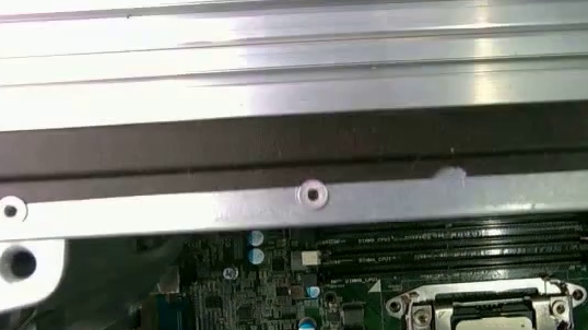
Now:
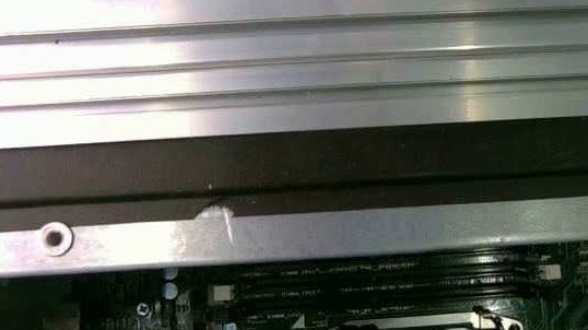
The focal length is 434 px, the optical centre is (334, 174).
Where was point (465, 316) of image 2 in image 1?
[532, 281]
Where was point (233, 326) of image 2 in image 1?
[316, 289]
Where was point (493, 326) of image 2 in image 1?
[558, 291]
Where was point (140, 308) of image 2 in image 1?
[226, 273]
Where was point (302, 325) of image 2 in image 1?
[378, 288]
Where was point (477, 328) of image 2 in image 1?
[543, 293]
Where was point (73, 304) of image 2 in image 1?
[175, 267]
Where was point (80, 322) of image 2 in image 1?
[179, 284]
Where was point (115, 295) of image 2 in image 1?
[201, 260]
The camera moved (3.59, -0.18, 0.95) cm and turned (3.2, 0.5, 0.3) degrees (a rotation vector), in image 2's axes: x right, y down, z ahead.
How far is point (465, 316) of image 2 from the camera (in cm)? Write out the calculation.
Same point in image 1: (532, 281)
Lens distortion: small
Without the rotation = (532, 281) rotated by (-3.2, -0.5, -0.3) degrees = (531, 306)
Disparity in x = 531 − 465 = 66 px
Pixels from centre = 531 − 334 = 197 px
Depth = (focal length × move right − pixels from centre × move ahead) / disparity = (434 × 3.59 − 197 × 0.95) / 66 = (1558.06 − 187.15) / 66 = 1370.91 / 66 = 20.8 cm
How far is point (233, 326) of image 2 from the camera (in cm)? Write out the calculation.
Same point in image 1: (316, 289)
Lens distortion: small
Without the rotation = (316, 289) rotated by (-3.2, -0.5, -0.3) degrees = (313, 316)
Disparity in x = 313 − 233 = 80 px
Pixels from centre = 313 − 334 = -21 px
Depth = (focal length × move right − pixels from centre × move ahead) / disparity = (434 × 3.59 − (-21) × 0.95) / 80 = (1558.06 − (-19.95)) / 80 = 1578.01 / 80 = 19.7 cm
